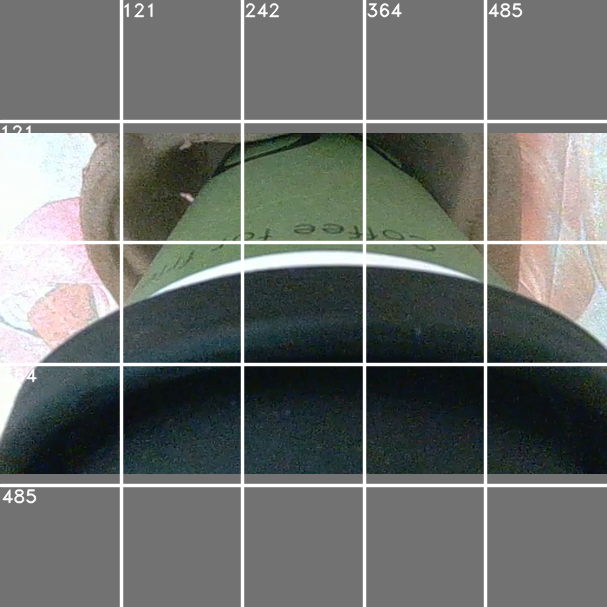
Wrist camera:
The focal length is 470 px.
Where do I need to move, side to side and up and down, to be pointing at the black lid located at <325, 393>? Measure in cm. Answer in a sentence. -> The horizontal and vertical correction to target the black lid located at <325, 393> is 0.1 centimeters left and 4.1 centimeters up.
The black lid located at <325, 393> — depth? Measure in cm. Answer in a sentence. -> The range from the camera to the black lid located at <325, 393> is 4.7 centimeters.
